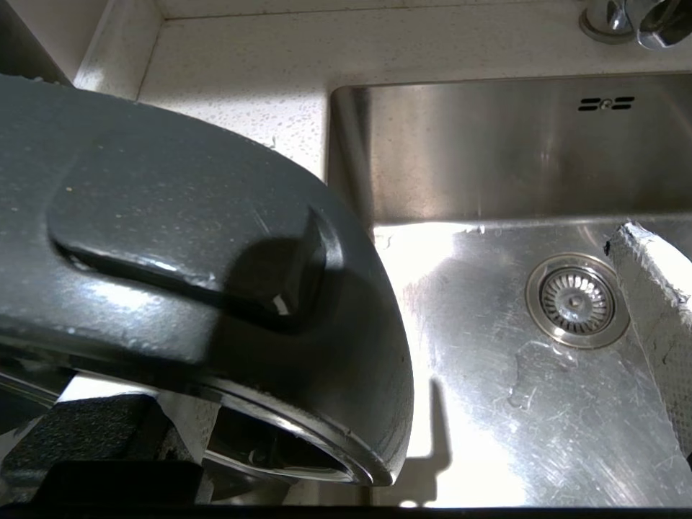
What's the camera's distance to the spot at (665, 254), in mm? 96 mm
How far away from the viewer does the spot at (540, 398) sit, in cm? 46.0 cm
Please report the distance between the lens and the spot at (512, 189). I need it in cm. 50.8 cm
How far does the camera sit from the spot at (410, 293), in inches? 20.8 in
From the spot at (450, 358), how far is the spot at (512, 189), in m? 0.198 m
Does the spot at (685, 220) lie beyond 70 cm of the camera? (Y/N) N
